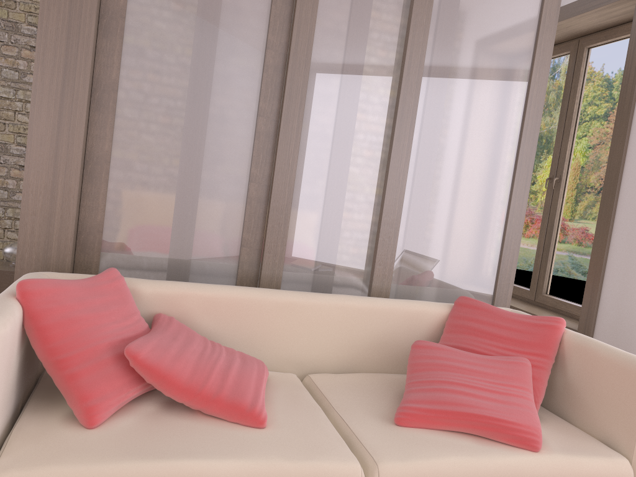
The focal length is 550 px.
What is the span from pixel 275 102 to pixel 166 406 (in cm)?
141

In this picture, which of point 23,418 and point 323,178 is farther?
point 323,178

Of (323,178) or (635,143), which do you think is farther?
(635,143)

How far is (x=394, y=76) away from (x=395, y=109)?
157mm

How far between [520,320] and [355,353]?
71 cm

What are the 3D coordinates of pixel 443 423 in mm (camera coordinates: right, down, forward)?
(422, 622, 1849)

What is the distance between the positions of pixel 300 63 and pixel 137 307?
127 centimetres

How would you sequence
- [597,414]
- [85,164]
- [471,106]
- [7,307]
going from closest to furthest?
1. [7,307]
2. [597,414]
3. [85,164]
4. [471,106]

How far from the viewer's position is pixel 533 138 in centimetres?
282

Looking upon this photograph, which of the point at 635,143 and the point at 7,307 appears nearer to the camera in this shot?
the point at 7,307

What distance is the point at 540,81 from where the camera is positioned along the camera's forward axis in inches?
110

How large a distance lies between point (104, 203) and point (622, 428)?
2.19 metres

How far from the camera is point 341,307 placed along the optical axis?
236 centimetres

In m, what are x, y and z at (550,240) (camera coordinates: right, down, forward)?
(1.96, 0.01, 4.64)

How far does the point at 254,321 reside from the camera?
2249 millimetres

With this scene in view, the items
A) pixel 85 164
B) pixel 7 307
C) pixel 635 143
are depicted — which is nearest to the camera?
pixel 7 307

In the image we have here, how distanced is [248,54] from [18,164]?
3158mm

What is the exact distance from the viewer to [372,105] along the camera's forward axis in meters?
2.61

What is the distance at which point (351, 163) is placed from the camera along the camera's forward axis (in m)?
2.62

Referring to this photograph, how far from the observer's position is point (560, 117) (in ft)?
15.4

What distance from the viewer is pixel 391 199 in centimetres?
263

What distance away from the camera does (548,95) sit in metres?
4.89

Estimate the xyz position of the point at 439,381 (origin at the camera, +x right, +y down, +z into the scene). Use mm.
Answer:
(443, 520, 2010)
